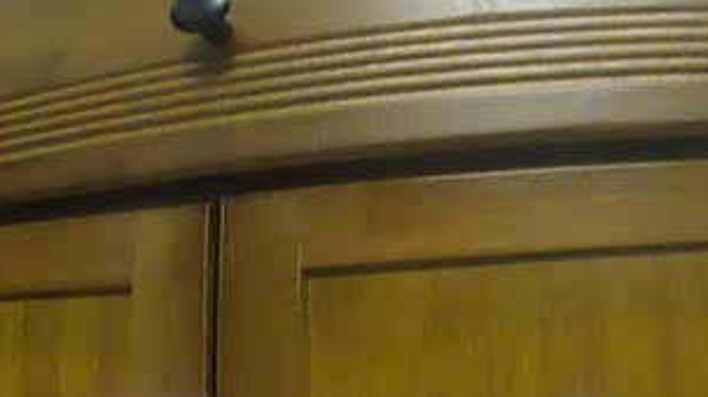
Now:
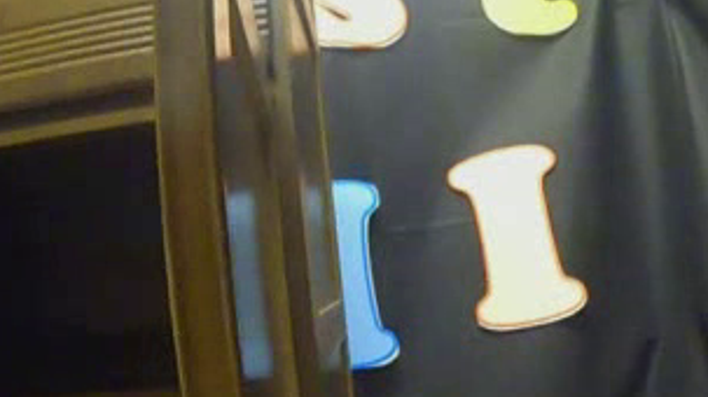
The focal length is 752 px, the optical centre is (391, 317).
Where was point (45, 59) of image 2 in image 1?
[576, 66]
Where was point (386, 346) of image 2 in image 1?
out of view
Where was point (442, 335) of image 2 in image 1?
out of view
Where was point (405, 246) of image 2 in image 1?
out of view
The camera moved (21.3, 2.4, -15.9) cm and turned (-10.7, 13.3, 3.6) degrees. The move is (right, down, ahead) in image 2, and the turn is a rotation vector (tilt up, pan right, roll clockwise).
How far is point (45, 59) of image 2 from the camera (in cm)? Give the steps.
Same point in image 1: (576, 66)
Lens distortion: too large to triangulate
Estimated depth: about 40.1 cm
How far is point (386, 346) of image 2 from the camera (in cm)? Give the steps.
Same point in image 1: out of view, so can't triangulate
Estimated depth: about 125.2 cm
